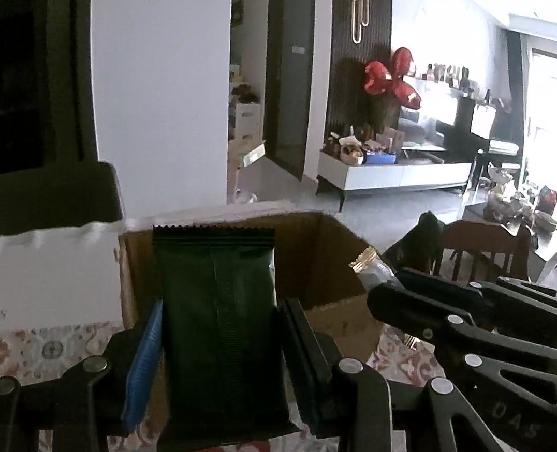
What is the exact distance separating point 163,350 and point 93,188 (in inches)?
24.65

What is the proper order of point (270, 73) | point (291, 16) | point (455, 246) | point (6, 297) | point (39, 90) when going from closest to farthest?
point (6, 297) → point (455, 246) → point (39, 90) → point (291, 16) → point (270, 73)

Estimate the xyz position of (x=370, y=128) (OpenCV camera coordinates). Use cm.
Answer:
(81.9, -83.1, 260.1)

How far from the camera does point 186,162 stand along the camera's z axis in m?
1.386

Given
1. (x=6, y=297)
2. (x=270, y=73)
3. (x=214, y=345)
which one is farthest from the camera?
(x=270, y=73)

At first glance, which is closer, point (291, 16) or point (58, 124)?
point (58, 124)

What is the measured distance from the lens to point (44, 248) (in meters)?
0.475

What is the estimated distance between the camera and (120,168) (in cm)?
124.4

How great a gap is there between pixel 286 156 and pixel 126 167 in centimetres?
225.0

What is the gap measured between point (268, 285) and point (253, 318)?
0.049 ft

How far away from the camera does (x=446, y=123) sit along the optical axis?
3145 millimetres

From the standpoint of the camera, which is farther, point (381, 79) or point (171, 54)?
point (381, 79)

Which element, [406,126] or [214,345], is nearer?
[214,345]

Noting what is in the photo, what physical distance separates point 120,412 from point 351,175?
94.01 inches

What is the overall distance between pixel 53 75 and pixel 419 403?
1.593 meters

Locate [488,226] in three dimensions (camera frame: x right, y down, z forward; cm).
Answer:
(48.0, 0.1, 60.7)

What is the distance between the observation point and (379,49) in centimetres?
237.7

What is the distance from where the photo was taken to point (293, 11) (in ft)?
8.725

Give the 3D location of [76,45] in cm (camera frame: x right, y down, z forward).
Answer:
(-75.9, -72.8, 91.6)

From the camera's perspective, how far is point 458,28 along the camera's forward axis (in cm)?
265.9

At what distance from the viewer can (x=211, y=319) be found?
0.357ft

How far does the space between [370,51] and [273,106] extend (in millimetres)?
1348

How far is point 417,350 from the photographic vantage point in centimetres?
38.5
